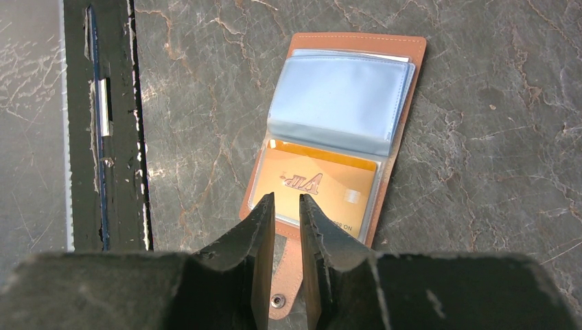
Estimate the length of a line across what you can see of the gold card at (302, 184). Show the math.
Real size: about 8.7 cm
Endpoints: (257, 174), (367, 200)
Apparent size = sqrt((367 - 257)^2 + (200 - 174)^2) = 113 px
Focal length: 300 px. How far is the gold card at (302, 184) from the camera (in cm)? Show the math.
Distance from the camera = focal length * real size / apparent size = 300 * 8.7 / 113 = 23.1 cm
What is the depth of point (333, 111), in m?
0.210
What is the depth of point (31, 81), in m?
0.405
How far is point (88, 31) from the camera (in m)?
0.359
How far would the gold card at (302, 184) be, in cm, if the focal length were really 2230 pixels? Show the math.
Distance from the camera = focal length * real size / apparent size = 2230 * 8.7 / 113 = 171.7 cm
